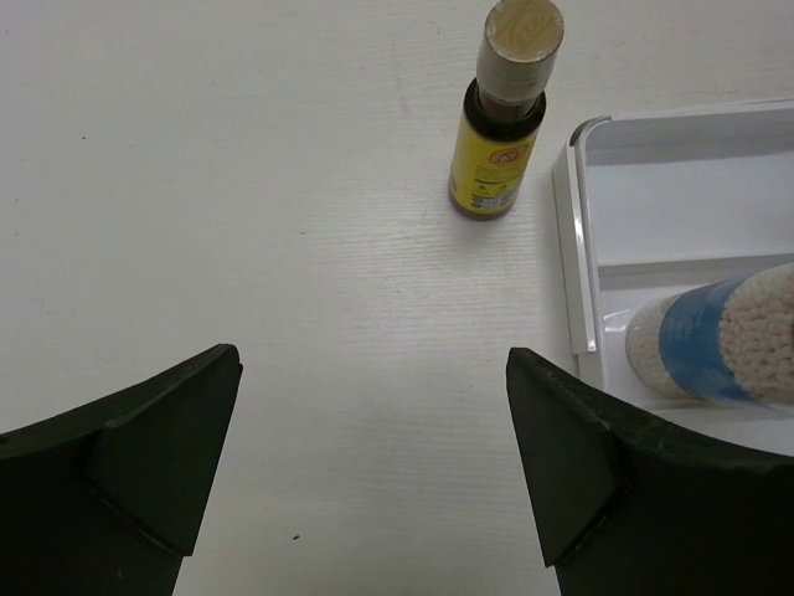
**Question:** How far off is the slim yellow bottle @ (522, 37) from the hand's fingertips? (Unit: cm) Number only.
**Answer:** 12.2

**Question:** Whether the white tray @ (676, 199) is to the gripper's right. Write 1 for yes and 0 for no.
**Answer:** 1

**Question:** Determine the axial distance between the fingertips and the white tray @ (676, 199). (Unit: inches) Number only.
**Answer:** 6.2

